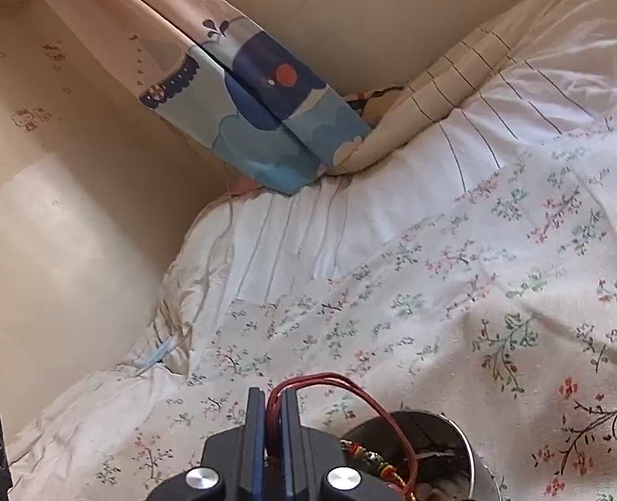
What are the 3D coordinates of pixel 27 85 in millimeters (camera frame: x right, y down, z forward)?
(-877, -578, 971)

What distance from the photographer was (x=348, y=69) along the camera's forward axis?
94.9 cm

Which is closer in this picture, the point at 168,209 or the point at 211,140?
the point at 211,140

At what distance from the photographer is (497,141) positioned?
46.4 centimetres

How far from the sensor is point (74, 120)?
103.9 centimetres

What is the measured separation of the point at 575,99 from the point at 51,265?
1067 millimetres

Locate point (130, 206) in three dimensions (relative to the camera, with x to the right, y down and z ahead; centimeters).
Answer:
(-49.7, -13.5, 104.2)

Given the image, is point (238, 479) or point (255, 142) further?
point (255, 142)

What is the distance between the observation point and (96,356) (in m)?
0.804

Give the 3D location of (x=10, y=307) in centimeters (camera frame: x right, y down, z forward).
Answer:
(-67.3, 10.7, 71.4)

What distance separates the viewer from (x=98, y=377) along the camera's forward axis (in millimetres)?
670

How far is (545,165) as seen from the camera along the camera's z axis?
1.065 feet

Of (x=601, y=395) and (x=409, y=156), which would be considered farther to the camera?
(x=409, y=156)

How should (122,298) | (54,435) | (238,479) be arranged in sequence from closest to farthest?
(238,479)
(54,435)
(122,298)

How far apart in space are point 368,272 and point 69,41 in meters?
1.392

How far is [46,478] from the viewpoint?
38.8 centimetres

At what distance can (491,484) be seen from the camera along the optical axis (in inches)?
6.04

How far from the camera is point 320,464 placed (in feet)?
0.271

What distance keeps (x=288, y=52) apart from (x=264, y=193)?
34.4 centimetres

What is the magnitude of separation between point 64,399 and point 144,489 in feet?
1.106

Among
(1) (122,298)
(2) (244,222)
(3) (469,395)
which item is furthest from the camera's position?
(1) (122,298)

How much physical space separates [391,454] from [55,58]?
1522mm

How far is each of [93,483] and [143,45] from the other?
3.302ft
